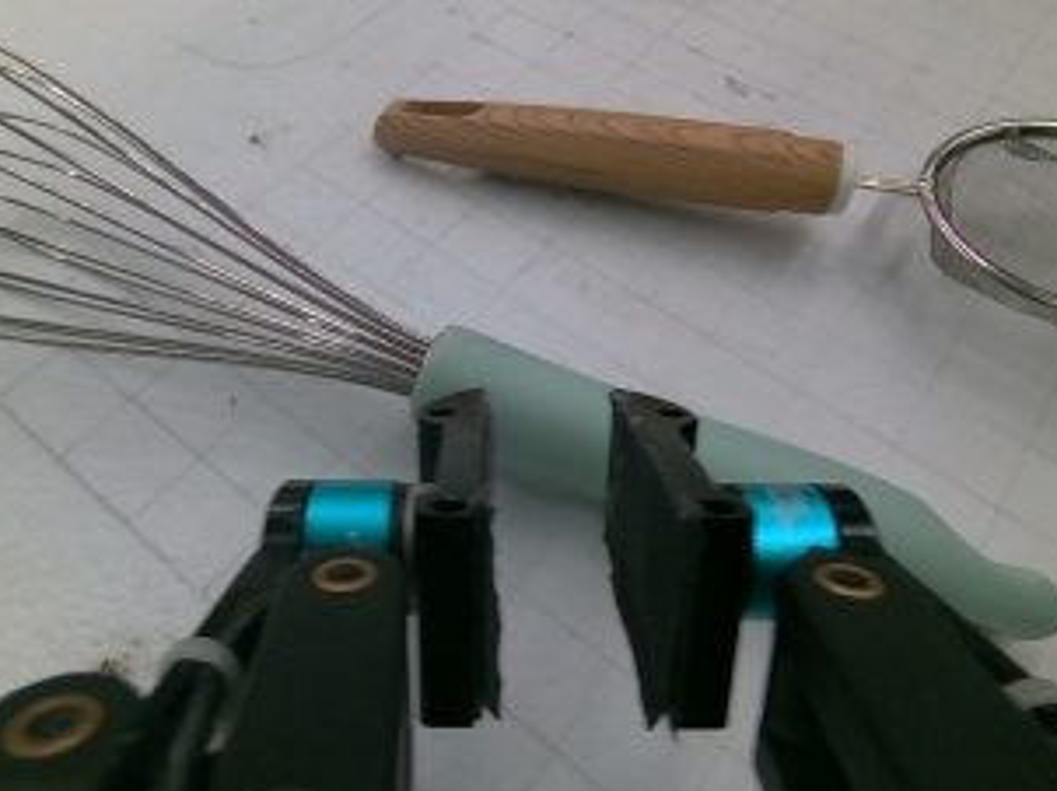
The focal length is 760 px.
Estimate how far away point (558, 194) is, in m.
0.208
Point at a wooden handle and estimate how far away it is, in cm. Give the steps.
Pixel: (747, 166)
Edge pixels: (376, 126), (842, 178)
Apparent span = √((842 − 376)² + (178 − 126)²) = 469 px
Physical span ≈ 11.9 cm
Depth = focal length × physical span ÷ apparent span = 760 × 11.9 ÷ 469 = 19.3 cm
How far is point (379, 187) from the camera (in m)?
0.209
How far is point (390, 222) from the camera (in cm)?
20.2
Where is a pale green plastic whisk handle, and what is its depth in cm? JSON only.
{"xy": [551, 404], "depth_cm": 14.5}
